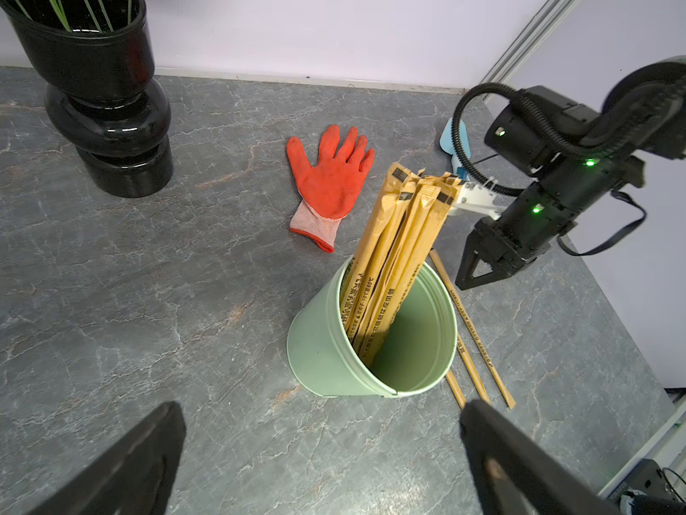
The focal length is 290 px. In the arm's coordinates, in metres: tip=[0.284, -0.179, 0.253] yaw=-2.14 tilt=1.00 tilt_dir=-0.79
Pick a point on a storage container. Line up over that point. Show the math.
Storage container: pixel (325, 352)
Going straight down, the gripper lands at: (242, 420)
Error right in the picture ≈ 0.045 m
Error up in the picture ≈ 0.042 m
Picture right, in the arm's axes = (cos(yaw), sin(yaw)) = (cos(-2.14), sin(-2.14)) = (-0.539, -0.842)
Picture up, in the arm's axes = (-sin(yaw), cos(yaw)) = (0.842, -0.539)
Move = error right × picture right + error up × picture up = 0.045 × (-0.539, -0.842) + 0.042 × (0.842, -0.539) = (0.011, -0.061) m
Target = tip + move = (0.284, -0.179) + (0.011, -0.061) = (0.295, -0.240) m
Length of the move = √(0.011² + (-0.061)²) = 0.062 m
Lined up to begin with (within 0.02 m)? 0.062 ≥ 0.02, so no
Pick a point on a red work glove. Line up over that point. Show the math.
Red work glove: pixel (329, 178)
Going straight down, the gripper lands at: (242, 420)
Error right in the picture ≈ 0.095 m
Error up in the picture ≈ 0.303 m
Picture right, in the arm's axes = (cos(yaw), sin(yaw)) = (cos(-2.14), sin(-2.14)) = (-0.539, -0.842)
Picture up, in the arm's axes = (-sin(yaw), cos(yaw)) = (0.842, -0.539)
Move = error right × picture right + error up × picture up = 0.095 × (-0.539, -0.842) + 0.303 × (0.842, -0.539) = (0.204, -0.243) m
Target = tip + move = (0.284, -0.179) + (0.204, -0.243) = (0.488, -0.422) m
Length of the move = √(0.204² + (-0.243)²) = 0.317 m
Lined up to begin with (within 0.02 m)? 0.317 ≥ 0.02, so no
